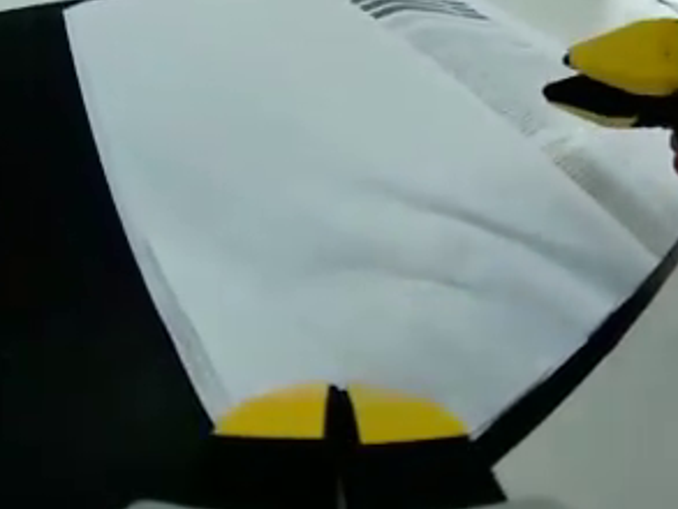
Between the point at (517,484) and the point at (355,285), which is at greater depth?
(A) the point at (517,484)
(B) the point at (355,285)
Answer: (B) the point at (355,285)
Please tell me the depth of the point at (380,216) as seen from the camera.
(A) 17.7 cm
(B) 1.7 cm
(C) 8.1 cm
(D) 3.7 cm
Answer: (A) 17.7 cm
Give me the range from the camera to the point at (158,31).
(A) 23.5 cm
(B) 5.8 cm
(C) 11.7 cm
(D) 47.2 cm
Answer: (A) 23.5 cm
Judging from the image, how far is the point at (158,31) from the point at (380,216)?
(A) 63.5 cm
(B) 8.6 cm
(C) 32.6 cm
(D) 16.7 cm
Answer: (D) 16.7 cm
